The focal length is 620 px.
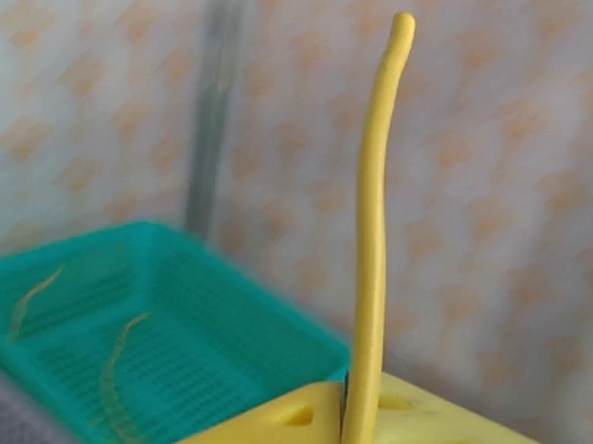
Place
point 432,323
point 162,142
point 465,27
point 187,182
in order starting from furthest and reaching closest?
point 187,182, point 162,142, point 432,323, point 465,27

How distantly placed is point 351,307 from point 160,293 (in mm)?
260

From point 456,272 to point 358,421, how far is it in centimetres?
72.5

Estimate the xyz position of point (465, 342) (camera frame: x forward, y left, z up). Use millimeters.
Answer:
(790, -216, -153)

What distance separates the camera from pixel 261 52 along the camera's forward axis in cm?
83.2

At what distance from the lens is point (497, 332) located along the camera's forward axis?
2.497ft

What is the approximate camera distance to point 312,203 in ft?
2.831

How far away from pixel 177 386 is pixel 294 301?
267 mm

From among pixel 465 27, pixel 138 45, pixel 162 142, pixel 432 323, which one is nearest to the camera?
pixel 465 27

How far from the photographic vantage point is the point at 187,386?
71.2 centimetres

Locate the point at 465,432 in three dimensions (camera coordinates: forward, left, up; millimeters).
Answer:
(72, -20, -24)

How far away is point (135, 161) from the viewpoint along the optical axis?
835mm

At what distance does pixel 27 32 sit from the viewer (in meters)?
0.631

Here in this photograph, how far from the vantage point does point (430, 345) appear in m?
0.822

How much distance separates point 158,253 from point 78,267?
0.098 metres

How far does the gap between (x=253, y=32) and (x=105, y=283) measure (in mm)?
376

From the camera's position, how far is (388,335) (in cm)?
85.8

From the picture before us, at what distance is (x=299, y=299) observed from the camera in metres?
0.932

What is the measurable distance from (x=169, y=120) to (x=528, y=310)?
0.525 metres

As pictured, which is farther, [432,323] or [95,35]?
[432,323]

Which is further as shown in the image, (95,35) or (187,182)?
(187,182)

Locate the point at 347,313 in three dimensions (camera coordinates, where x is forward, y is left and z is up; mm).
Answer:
(887, -73, -128)

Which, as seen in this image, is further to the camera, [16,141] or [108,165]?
[108,165]
